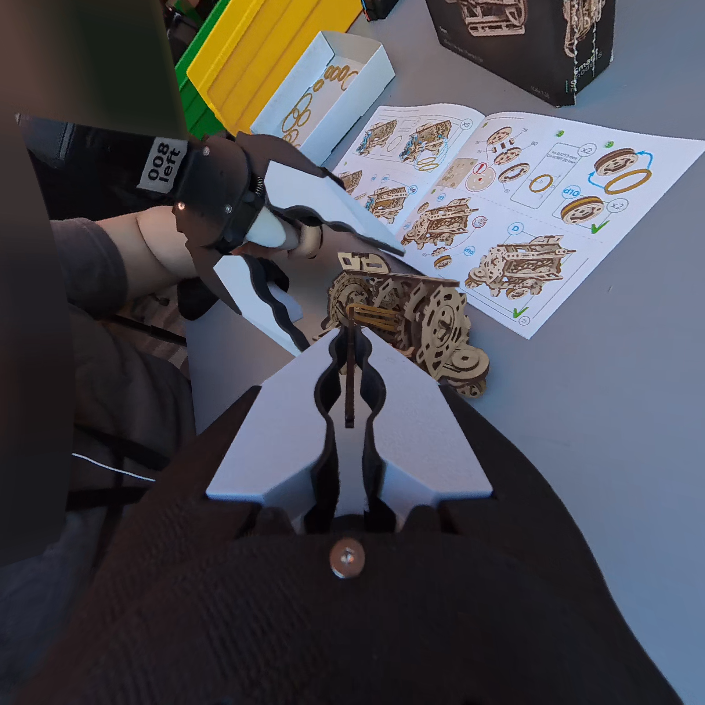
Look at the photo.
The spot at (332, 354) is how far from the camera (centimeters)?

11.1

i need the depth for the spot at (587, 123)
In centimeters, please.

20.3

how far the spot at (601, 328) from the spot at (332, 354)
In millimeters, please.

160

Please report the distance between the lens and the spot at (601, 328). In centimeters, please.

16.8

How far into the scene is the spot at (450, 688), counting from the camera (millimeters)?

38

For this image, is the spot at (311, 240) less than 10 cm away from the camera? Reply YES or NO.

NO

